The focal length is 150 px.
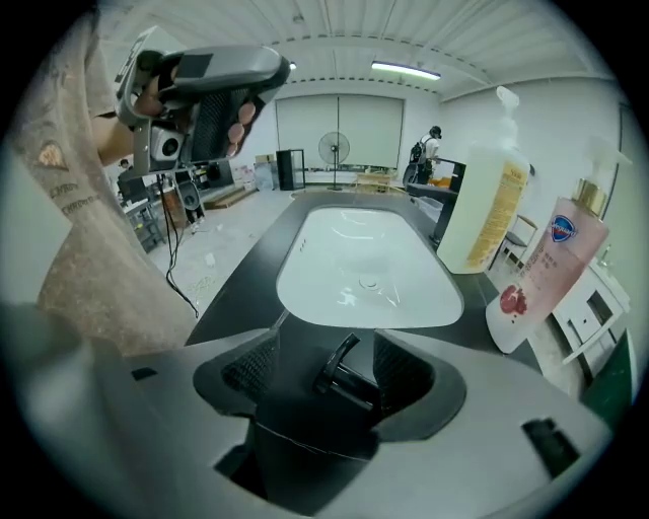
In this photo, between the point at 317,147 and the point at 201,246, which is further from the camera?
the point at 317,147

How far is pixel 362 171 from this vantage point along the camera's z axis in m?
4.138

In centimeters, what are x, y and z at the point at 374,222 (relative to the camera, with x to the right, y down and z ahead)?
(15.2, -10.1, 43.9)

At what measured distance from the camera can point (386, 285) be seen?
228 mm

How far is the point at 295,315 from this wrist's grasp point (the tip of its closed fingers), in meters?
0.083

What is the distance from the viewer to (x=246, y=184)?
377.3 cm

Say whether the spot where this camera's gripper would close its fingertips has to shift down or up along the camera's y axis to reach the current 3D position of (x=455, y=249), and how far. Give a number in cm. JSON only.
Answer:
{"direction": "up", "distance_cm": 6.4}

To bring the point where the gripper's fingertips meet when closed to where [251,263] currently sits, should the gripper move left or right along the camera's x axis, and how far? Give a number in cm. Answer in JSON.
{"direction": "left", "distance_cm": 12.3}

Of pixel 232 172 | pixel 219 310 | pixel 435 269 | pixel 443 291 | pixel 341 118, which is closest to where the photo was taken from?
pixel 219 310

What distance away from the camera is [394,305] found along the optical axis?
0.634 feet

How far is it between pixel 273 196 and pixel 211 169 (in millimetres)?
2612

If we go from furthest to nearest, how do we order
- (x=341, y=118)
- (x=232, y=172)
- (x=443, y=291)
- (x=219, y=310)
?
(x=232, y=172)
(x=341, y=118)
(x=443, y=291)
(x=219, y=310)

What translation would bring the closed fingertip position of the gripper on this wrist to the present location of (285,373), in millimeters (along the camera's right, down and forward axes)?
(-30, 61, 18)

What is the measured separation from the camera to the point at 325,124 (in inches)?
136.68

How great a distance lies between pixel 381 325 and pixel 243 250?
70.56 inches

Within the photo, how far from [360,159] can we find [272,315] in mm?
4877

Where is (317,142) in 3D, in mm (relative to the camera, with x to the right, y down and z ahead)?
(-174, -3269, 3791)

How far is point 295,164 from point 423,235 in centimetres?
426.0

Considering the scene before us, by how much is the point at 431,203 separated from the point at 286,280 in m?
3.044

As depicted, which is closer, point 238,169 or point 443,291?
point 443,291

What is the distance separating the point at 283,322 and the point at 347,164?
4845mm

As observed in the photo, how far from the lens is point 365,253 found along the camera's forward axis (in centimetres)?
30.6

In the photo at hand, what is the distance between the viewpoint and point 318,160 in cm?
407.2

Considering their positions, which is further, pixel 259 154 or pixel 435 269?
pixel 259 154

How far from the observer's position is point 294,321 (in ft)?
0.569

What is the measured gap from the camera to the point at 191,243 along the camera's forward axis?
1772 mm

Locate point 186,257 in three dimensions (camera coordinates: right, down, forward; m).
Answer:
(-1.717, 0.023, 1.521)
